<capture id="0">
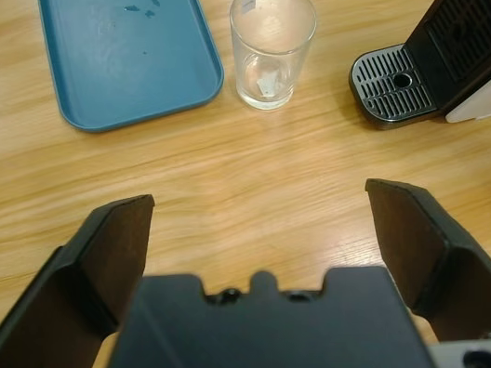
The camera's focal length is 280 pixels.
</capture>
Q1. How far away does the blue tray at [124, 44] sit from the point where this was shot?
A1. About 0.327 metres.

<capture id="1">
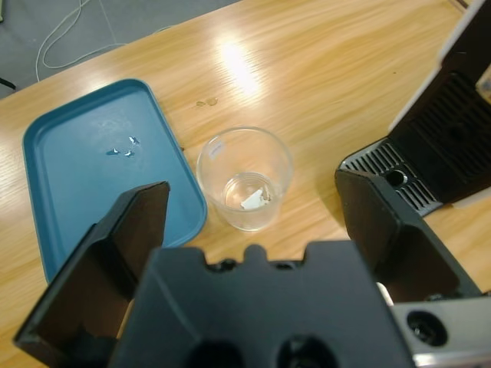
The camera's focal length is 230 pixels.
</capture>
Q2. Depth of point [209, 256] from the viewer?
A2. That's 0.229 metres.

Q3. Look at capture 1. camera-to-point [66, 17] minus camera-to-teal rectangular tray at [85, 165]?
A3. That's about 1.297 metres.

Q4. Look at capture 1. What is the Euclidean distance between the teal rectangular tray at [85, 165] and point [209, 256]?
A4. Roughly 0.188 metres.

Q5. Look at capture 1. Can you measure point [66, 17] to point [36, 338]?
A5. Looks like 2.387 metres.

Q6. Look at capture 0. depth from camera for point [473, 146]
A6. Maybe 0.306 metres.

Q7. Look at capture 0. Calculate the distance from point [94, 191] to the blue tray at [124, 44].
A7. Close to 0.168 metres.

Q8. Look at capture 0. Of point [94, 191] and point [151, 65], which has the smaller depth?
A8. I'd say point [94, 191].

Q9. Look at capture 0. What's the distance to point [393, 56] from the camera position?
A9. Approximately 0.306 metres.

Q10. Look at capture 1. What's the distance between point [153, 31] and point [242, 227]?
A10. Estimated: 1.771 metres.

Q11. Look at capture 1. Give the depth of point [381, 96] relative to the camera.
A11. The camera is 0.285 metres from point [381, 96].

